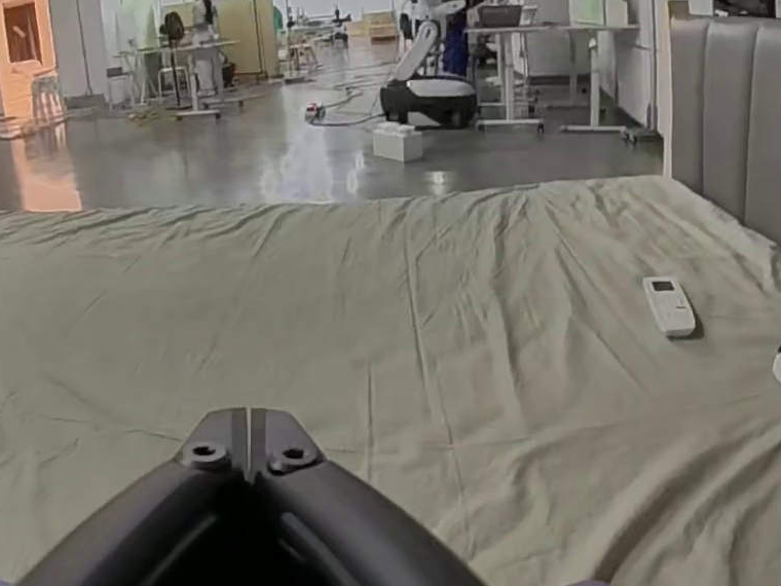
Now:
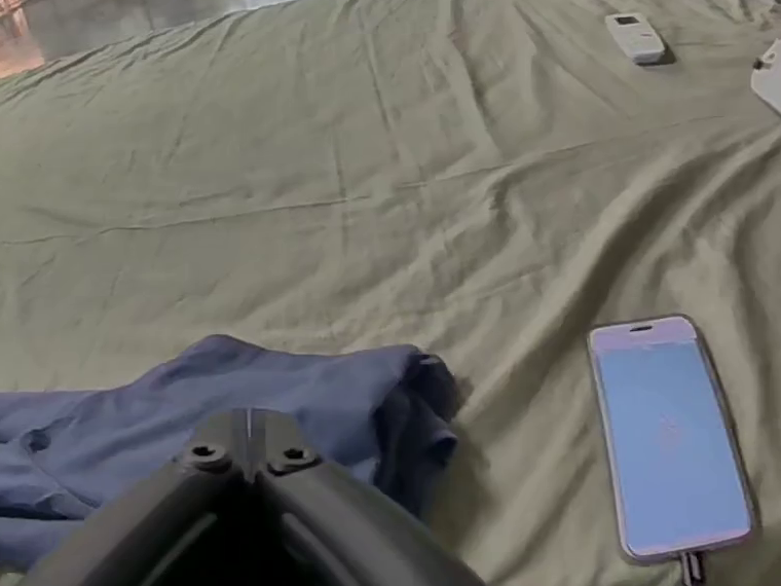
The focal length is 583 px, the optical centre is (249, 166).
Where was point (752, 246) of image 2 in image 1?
[747, 544]
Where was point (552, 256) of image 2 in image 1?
[561, 541]
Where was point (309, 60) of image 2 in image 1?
[351, 280]
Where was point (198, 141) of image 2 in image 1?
[233, 350]
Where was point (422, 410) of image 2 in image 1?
out of view
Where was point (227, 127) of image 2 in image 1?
[264, 342]
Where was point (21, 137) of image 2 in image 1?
[53, 291]
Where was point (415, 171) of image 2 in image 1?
[444, 431]
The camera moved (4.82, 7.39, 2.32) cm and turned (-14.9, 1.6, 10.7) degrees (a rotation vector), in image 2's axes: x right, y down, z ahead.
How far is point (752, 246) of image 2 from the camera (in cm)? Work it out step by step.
In image 1: (747, 544)
Lens distortion: too large to triangulate
Estimated depth ≈ 31.3 cm
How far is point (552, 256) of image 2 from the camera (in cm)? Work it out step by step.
In image 1: (561, 541)
Lens distortion: too large to triangulate
Estimated depth ≈ 38.1 cm
